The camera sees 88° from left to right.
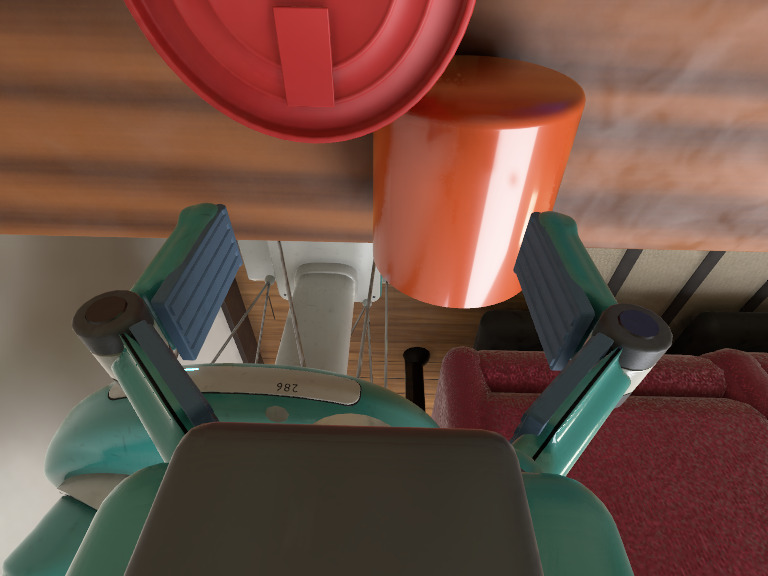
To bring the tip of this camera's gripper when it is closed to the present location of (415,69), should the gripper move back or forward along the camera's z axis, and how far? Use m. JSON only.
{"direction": "back", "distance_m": 0.025}

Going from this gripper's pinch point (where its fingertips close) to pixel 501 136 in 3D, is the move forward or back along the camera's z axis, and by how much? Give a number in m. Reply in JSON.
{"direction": "forward", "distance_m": 0.018}

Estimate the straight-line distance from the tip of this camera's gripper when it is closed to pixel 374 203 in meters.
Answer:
0.09

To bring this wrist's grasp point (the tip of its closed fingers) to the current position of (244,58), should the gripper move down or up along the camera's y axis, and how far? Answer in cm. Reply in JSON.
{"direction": "up", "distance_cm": 4.5}

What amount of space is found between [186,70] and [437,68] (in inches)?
2.71

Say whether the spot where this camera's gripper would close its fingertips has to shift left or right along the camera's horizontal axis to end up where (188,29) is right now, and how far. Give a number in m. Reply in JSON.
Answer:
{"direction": "left", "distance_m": 0.049}

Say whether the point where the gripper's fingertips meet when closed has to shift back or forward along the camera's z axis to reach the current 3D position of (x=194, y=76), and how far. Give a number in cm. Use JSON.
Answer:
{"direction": "back", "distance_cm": 2.4}

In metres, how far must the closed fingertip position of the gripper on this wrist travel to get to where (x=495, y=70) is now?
0.12

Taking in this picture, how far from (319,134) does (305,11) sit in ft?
0.10

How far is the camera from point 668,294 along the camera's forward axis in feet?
4.59

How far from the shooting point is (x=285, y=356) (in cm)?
85.9

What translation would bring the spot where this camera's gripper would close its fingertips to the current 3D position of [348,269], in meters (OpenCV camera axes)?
(-0.092, -0.032, 0.924)

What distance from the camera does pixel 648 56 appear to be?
21.8cm

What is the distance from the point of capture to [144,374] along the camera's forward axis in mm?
81

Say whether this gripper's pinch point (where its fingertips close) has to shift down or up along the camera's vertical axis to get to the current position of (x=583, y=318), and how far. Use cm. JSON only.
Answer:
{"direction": "down", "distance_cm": 2.5}

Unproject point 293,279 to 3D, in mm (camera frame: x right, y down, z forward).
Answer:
(-252, -24, 1111)

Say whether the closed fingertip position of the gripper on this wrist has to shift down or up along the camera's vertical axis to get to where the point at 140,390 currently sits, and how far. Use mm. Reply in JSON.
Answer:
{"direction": "down", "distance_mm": 39}

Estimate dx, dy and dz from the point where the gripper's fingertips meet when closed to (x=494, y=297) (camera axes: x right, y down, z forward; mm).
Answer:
(61, 22, 78)

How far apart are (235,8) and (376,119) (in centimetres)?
4.5

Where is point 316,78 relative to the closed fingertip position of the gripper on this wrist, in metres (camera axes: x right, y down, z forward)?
(-0.017, -0.041, -0.025)
